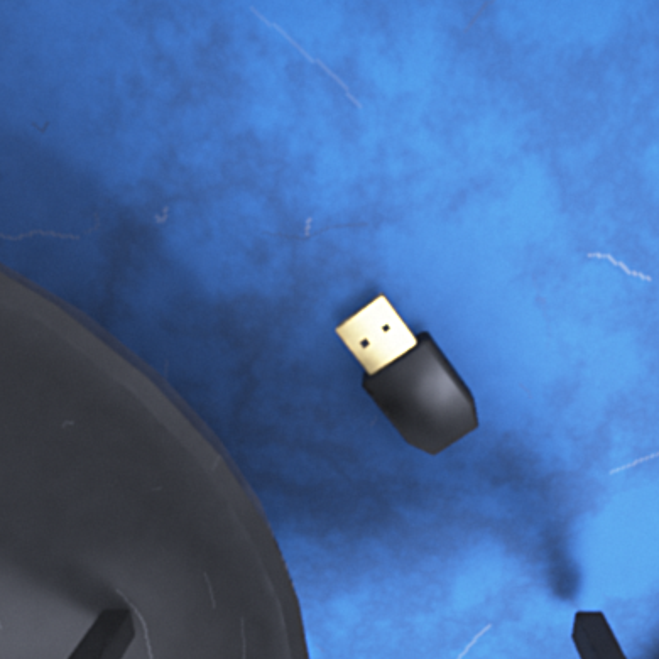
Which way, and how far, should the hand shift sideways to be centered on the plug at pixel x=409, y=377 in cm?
Right: 1.3 centimeters.
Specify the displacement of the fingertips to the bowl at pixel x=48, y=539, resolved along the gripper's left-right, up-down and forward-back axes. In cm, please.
Left: 7.1 centimeters, then up: 2.4 centimeters, then forward: 0.1 centimeters.
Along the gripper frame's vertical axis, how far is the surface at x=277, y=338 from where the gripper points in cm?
Up: 7.1 centimeters.
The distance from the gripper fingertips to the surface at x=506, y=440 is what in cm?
~6.0 centimeters.
